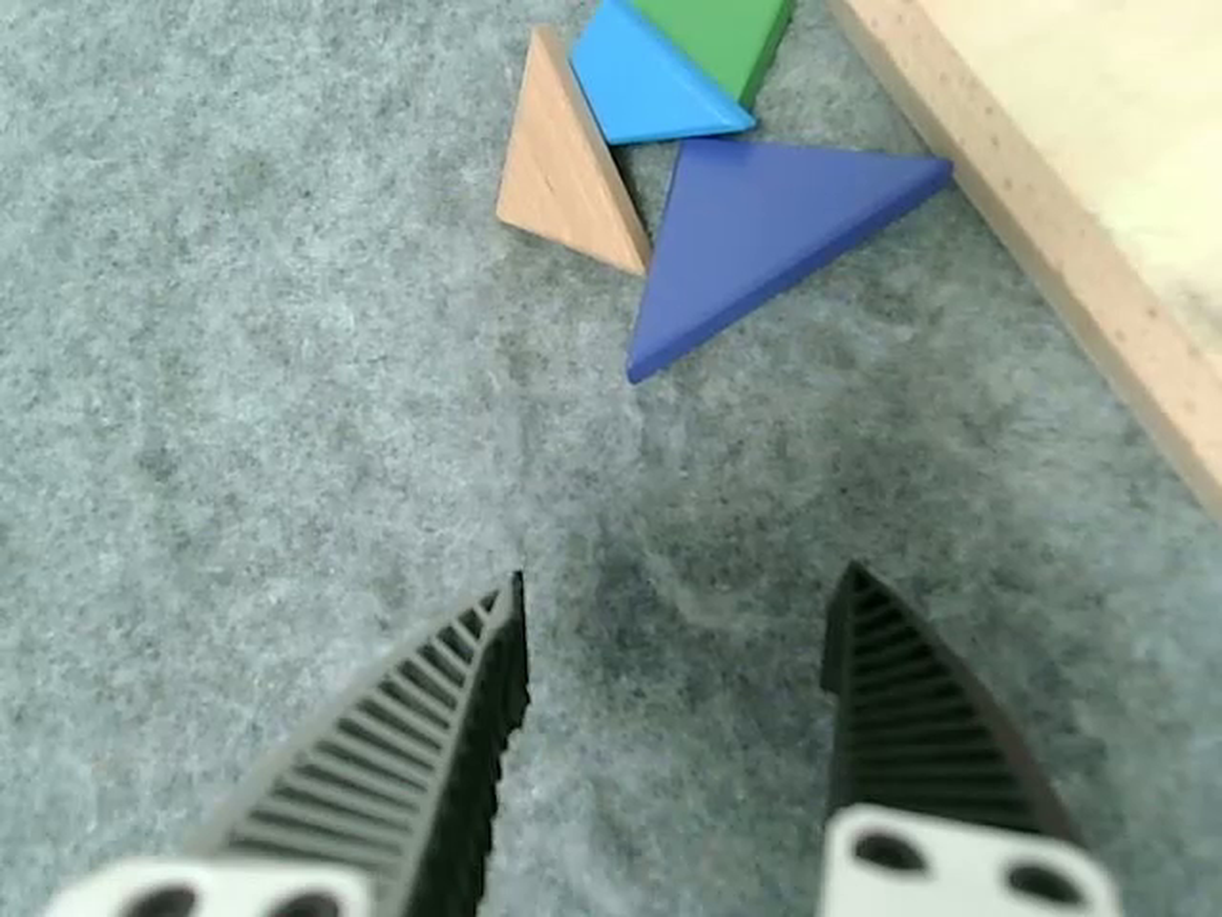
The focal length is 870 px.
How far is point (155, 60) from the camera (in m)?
0.189
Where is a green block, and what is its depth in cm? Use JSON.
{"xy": [732, 37], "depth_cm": 14.9}
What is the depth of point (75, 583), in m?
0.159
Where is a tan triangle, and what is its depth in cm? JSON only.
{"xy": [562, 186], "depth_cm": 14.6}
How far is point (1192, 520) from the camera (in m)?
0.117
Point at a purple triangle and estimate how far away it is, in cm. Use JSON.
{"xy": [760, 214], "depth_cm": 14.0}
